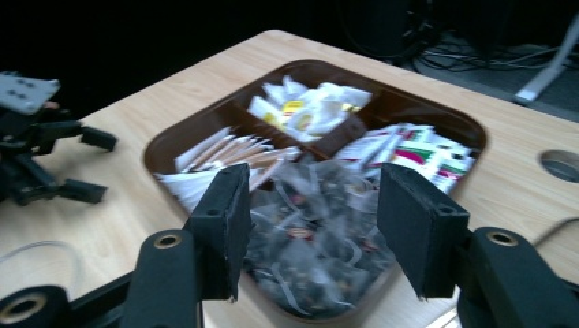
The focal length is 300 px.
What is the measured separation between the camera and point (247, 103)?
36.2cm

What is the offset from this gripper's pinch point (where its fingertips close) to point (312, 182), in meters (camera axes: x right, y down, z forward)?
(0.011, 0.009, 0.142)

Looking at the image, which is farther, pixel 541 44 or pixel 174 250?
pixel 541 44

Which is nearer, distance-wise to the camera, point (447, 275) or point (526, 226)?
point (447, 275)

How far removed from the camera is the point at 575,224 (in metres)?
0.27

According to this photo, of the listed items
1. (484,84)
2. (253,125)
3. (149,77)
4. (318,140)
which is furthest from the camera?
(484,84)

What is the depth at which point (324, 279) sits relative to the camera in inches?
7.57

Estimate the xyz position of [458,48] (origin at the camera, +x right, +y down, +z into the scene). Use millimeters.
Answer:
(1028, -701, 1792)

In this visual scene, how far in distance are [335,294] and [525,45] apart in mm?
2165

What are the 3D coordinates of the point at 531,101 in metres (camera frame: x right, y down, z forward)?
(1.138, -0.290, 1.379)

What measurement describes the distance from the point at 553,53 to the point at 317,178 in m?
2.07

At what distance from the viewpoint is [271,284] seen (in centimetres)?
19.6

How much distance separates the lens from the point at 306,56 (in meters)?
0.54

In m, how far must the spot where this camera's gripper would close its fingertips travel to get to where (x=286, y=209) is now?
0.14

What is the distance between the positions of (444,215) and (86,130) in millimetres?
421

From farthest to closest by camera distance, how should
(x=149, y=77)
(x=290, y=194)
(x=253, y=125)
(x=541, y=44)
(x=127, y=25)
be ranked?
(x=541, y=44), (x=149, y=77), (x=127, y=25), (x=253, y=125), (x=290, y=194)

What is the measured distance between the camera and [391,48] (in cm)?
159.7

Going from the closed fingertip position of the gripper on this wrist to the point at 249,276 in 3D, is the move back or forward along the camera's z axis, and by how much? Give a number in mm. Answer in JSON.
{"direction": "forward", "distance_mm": 94}

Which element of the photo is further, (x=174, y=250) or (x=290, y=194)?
(x=290, y=194)

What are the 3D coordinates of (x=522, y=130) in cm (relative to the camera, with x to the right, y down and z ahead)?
(28.2, -4.0, 35.6)

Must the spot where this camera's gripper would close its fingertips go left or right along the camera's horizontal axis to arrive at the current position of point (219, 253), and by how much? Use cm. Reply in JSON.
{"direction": "left", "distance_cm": 2.6}

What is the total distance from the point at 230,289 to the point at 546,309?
63mm

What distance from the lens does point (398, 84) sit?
449 millimetres

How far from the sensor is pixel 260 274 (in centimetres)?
21.0

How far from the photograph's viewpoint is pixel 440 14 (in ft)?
5.90

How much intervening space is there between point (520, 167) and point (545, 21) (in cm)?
191.0

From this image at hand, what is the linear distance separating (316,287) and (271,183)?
10.2cm
